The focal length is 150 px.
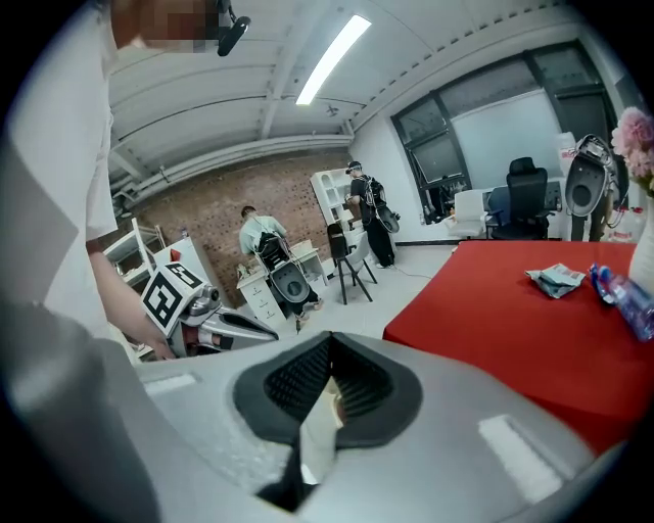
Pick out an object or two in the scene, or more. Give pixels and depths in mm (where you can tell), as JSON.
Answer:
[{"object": "brick wall", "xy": [217, 227], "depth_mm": 2056}, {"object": "crumpled wrapper", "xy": [556, 278]}]

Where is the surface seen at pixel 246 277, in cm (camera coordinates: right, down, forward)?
(-121.0, 27.6, 209.1)

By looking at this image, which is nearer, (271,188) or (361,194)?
(361,194)

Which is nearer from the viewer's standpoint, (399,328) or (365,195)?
(399,328)

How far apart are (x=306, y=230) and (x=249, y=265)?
3.753ft

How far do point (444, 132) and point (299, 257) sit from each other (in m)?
3.127

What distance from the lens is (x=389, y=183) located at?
280.9cm

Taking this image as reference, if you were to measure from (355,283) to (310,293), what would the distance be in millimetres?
714

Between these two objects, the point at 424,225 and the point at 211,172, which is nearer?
the point at 211,172

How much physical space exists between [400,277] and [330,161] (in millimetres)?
2662

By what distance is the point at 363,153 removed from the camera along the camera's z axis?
115.41 inches

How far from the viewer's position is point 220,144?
1884mm

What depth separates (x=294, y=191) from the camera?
103.59 inches

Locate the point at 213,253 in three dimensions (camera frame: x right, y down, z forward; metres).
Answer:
(-1.780, -0.070, 2.037)

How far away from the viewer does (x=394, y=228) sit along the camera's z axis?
2.175 metres

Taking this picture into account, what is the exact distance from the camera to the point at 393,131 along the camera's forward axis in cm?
232.9

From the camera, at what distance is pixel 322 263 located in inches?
115.88

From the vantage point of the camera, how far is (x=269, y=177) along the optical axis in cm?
239.8
